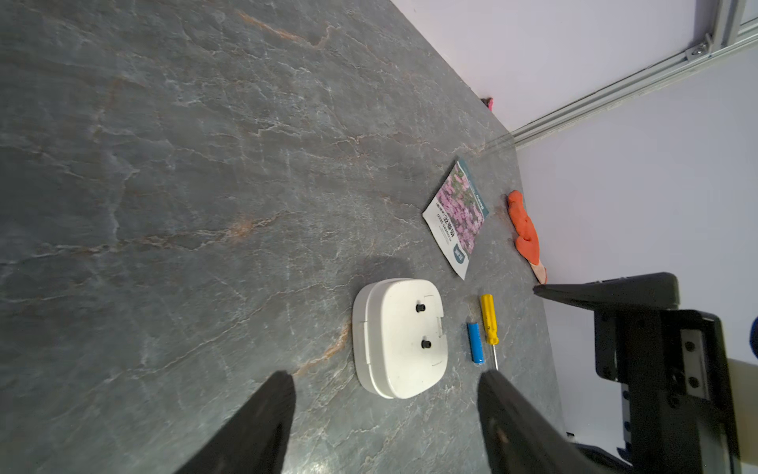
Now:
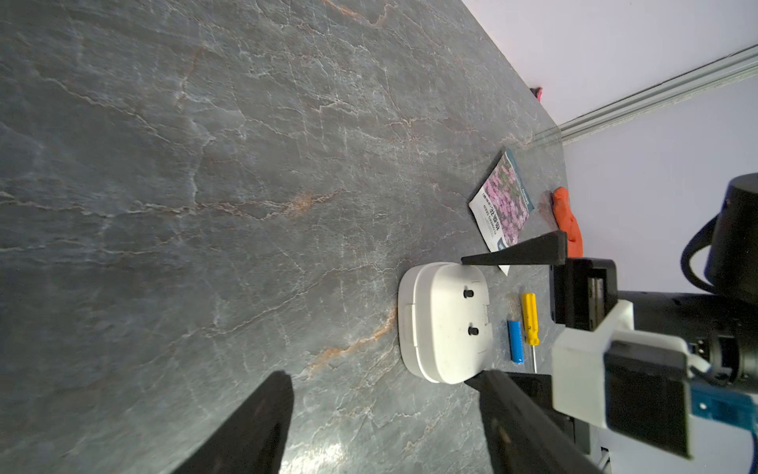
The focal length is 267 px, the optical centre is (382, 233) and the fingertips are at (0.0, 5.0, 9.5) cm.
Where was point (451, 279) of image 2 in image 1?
[402, 295]
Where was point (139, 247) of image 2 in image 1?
[48, 292]
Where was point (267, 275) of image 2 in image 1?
[203, 306]
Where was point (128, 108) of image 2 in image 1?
[32, 146]
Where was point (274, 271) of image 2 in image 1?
[212, 301]
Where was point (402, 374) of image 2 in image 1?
[357, 390]
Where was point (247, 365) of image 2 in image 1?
[182, 402]
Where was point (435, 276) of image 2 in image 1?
[386, 294]
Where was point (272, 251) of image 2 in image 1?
[208, 281]
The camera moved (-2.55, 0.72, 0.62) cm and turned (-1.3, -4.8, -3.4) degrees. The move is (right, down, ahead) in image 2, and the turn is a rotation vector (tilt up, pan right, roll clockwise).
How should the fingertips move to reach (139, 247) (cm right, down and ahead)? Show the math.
Match in image 1: (48, 292)
Lens distortion: small
Without the rotation = (48, 292) rotated by (1.3, 4.8, 3.4) degrees = (99, 263)
Disparity in x = 99 − 139 = -40 px
Pixels from centre = 99 − 382 = -283 px
Depth = (focal length × move right − pixels from centre × move ahead) / disparity = (267 × (-2.55) − (-283) × 0.62) / (-40) = (-680.85 − (-175.46)) / (-40) = -505.39 / (-40) = 12.6 cm
Right of the camera = (x − centre x) × depth / focal length = (139 − 382) × 12.6 / 267 = -11.5 cm
Down from the camera = (y − centre y) × depth / focal length = (247 − 233) × 12.6 / 267 = 0.7 cm
Offset = (right, down, depth) − fingertips = (-11.5, 0.7, 12.6) − (0.0, 5.0, 9.5) = (-11.5, -4.3, 3.1) cm
Would the fingertips close on that exact spot? no
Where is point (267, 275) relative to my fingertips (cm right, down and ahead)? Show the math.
Match in image 1: (203, 306)
Lens distortion: small
Without the rotation = (203, 306) rotated by (1.3, 4.8, 3.4) degrees = (231, 287)
Disparity in x = 231 − 267 = -36 px
Pixels from centre = 231 − 382 = -151 px
Depth = (focal length × move right − pixels from centre × move ahead) / disparity = (267 × (-2.55) − (-151) × 0.62) / (-36) = (-680.85 − (-93.62)) / (-36) = -587.23 / (-36) = 16.3 cm
Right of the camera ≈ -7.0 cm
Down from the camera ≈ 2.4 cm
Offset = (right, down, depth) − fingertips = (-7.0, 2.4, 16.3) − (0.0, 5.0, 9.5) = (-7.0, -2.6, 6.8) cm
Would the fingertips close on that exact spot? no
